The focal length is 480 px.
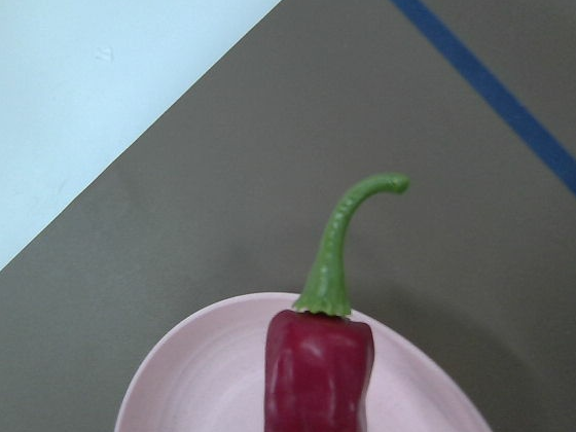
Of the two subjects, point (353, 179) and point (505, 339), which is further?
point (353, 179)

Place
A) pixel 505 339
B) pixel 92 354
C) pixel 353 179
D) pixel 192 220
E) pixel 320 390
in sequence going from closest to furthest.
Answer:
pixel 320 390
pixel 505 339
pixel 353 179
pixel 192 220
pixel 92 354

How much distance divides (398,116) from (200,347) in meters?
0.154

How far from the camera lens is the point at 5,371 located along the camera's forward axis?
0.322 metres

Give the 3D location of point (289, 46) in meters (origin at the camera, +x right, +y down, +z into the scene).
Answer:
(0.001, -0.092, 0.259)

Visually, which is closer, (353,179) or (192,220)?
(353,179)

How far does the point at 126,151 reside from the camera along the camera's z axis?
29.8cm

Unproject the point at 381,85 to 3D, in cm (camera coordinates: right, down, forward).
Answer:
(4.6, -6.5, 23.7)

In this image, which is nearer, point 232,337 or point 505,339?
point 505,339

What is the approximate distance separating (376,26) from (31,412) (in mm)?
318

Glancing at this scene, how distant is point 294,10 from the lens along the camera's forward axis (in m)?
0.260

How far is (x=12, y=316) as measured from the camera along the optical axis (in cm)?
32.5

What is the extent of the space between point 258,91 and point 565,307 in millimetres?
181

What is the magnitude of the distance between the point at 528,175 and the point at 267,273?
0.132 meters

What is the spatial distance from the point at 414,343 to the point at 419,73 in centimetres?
12.8

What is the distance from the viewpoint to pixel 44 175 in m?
0.333

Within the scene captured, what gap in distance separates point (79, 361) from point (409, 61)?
0.856 ft

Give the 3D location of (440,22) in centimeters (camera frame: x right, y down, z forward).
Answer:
(7.3, -9.3, 23.0)

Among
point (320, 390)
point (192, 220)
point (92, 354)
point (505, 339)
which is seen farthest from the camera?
point (92, 354)

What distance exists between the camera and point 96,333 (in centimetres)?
29.5

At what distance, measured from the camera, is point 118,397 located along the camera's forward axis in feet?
0.929

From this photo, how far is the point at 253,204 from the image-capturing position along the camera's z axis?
0.258 m

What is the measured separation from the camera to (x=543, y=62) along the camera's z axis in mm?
211
